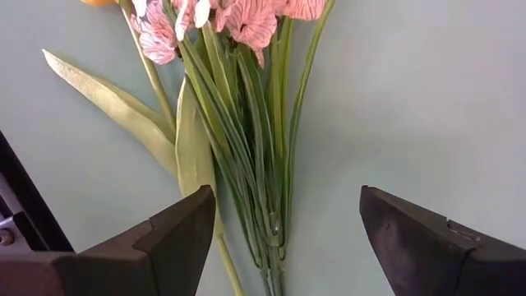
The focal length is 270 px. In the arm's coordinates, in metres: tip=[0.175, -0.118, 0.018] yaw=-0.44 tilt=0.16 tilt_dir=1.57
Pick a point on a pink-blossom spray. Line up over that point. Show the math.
Pink-blossom spray: at (247, 140)
Where the gripper would land: (289, 181)
Error right in the image ≈ -0.020 m
Error up in the image ≈ 0.021 m
Image right, in the arm's axes = (cos(yaw), sin(yaw)) = (cos(-0.44), sin(-0.44)) = (0.905, -0.426)
Image up, in the arm's axes = (-sin(yaw), cos(yaw)) = (0.426, 0.905)
Move = error right * image right + error up * image up = -0.020 * (0.905, -0.426) + 0.021 * (0.426, 0.905) = (-0.009, 0.028) m
New position = tip + move = (0.175, -0.118) + (-0.009, 0.028) = (0.166, -0.090) m
Length of the move = sqrt((-0.009)^2 + 0.028^2) = 0.029 m
Lined up already (within 0.02 m)? 0.029 >= 0.02, so no
